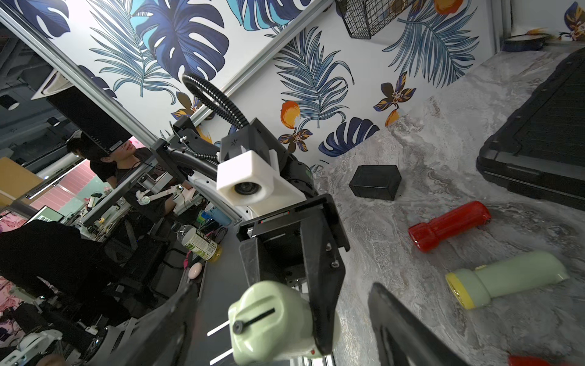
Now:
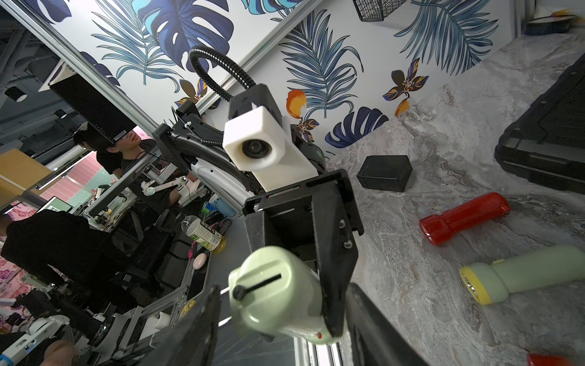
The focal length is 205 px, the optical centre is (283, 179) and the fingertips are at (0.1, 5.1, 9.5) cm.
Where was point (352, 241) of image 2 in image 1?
[339, 261]
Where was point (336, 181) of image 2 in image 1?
[322, 206]
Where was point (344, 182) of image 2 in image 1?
[329, 207]
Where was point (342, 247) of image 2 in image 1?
[330, 267]
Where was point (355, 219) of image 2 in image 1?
[341, 238]
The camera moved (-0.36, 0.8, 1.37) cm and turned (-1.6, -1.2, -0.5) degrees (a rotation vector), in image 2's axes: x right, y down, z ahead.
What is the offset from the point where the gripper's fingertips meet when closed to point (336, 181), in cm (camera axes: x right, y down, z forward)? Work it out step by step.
Same point in image 1: (322, 206)
Lens distortion: small, but non-square pixels can throw off triangulation
Estimated depth ≈ 16.8 cm
Right of the camera = (x − centre x) × depth ÷ focal length = (336 − 283) × 16.8 ÷ 205 = 4.3 cm
Down from the camera = (y − centre y) × depth ÷ focal length = (181 − 179) × 16.8 ÷ 205 = 0.2 cm
From the fingertips = (right, down, depth) − fingertips = (4.3, 0.2, 16.8) − (0.1, 5.1, 9.5) = (4.2, -4.9, 7.3) cm
If I closed now, would that point be between the fingertips? no
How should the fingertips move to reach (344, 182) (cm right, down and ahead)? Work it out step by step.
Same point in image 1: (329, 207)
Lens distortion: small, but non-square pixels can throw off triangulation
Estimated depth ≈ 16.6 cm
Right of the camera = (x − centre x) × depth ÷ focal length = (344 − 283) × 16.6 ÷ 205 = 4.9 cm
Down from the camera = (y − centre y) × depth ÷ focal length = (182 − 179) × 16.6 ÷ 205 = 0.2 cm
From the fingertips = (right, down, depth) − fingertips = (4.9, 0.2, 16.6) − (0.1, 5.1, 9.5) = (4.8, -4.9, 7.1) cm
If I closed now, would that point be between the fingertips? no
